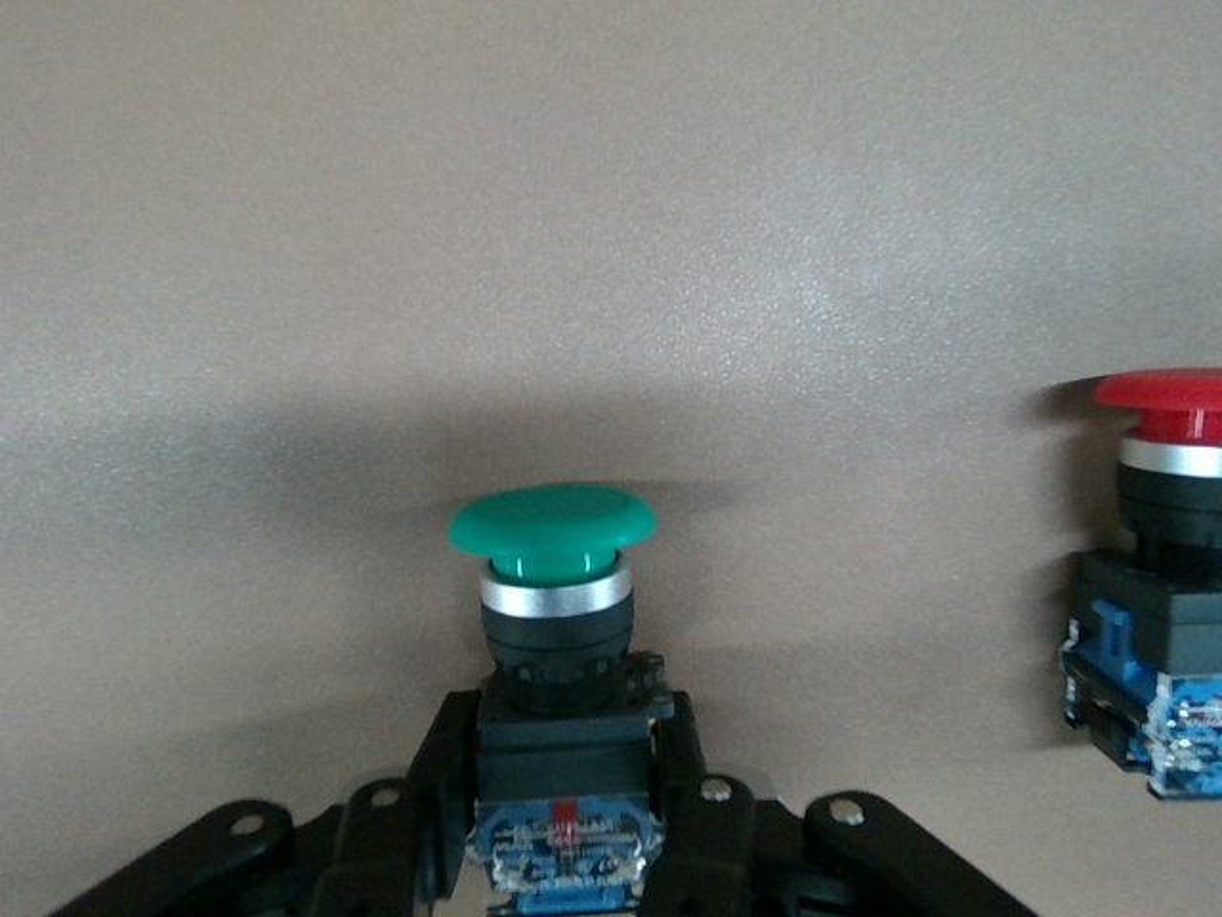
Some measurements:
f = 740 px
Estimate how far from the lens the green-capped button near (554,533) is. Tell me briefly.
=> Along the camera's viewing axis, the green-capped button near (554,533) is 12.8 cm out.
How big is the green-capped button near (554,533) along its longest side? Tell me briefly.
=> At full length, the green-capped button near (554,533) measures close to 3.5 cm.
